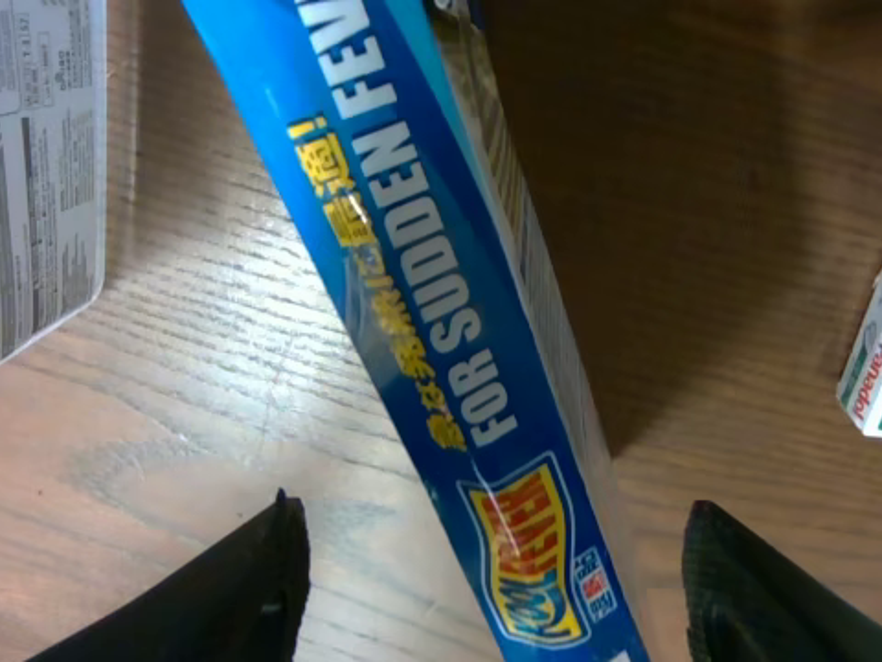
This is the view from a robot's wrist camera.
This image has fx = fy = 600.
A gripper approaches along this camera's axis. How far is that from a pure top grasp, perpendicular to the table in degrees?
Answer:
28°.
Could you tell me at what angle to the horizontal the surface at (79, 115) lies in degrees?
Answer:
86°.
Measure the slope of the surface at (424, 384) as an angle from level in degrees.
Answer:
15°.
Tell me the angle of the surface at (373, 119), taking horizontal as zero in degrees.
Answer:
15°.
